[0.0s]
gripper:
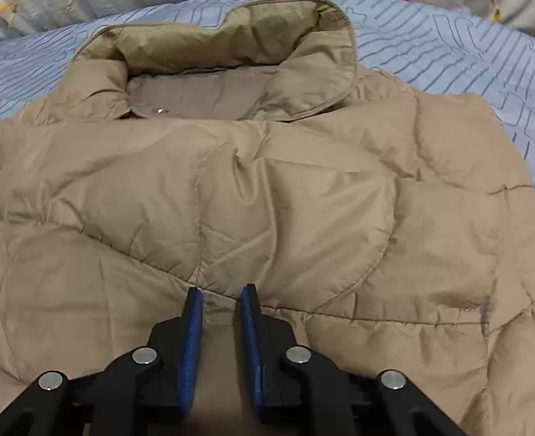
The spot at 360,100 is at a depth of 202 mm.
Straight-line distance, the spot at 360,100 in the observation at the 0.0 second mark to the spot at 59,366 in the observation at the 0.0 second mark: 231 mm.
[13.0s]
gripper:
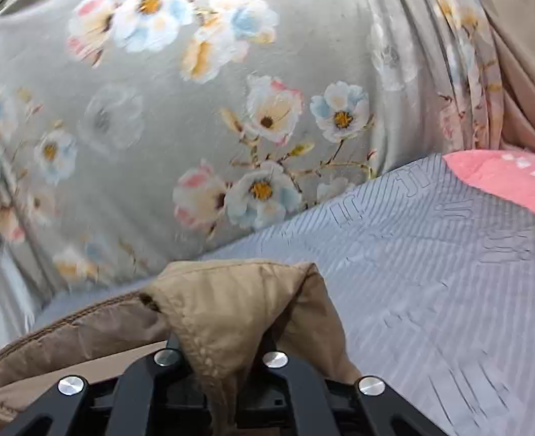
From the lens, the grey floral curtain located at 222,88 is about 751 mm away.
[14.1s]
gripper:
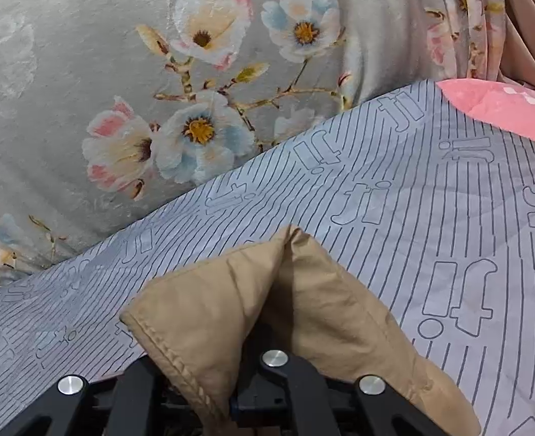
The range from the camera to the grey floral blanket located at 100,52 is 461 mm.
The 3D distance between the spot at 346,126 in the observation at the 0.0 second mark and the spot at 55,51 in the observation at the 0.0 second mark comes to 511 mm.
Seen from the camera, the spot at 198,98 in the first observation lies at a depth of 255 mm.
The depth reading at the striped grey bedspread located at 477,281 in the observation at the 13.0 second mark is 411 mm.
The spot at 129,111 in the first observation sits 210 mm from the camera.
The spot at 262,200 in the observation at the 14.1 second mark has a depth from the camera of 588 mm.
